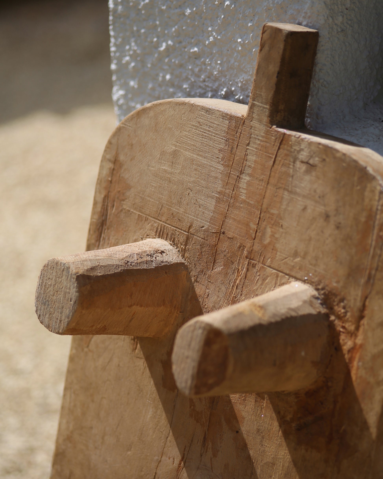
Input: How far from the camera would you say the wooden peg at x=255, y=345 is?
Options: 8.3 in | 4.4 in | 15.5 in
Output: 15.5 in
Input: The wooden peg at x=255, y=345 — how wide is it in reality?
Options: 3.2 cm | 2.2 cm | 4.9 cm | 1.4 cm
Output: 4.9 cm
